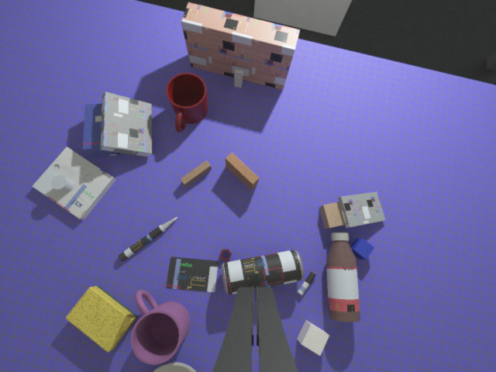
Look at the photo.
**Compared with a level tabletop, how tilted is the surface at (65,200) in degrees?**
0

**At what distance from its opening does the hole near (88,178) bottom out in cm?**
0.3

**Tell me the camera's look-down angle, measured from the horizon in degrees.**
76

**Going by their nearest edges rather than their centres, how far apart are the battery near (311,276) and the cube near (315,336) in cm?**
4.2

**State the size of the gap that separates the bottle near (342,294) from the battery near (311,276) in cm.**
1.9

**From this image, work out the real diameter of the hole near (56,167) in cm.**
1.2

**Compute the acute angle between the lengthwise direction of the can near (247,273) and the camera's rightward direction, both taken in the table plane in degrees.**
10

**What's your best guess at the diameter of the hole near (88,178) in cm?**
1.7

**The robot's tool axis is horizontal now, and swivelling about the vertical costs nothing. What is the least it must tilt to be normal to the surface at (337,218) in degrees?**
90

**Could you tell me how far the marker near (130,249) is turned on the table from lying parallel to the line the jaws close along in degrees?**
38

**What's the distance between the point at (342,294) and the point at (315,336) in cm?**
8.1

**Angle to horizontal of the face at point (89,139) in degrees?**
0

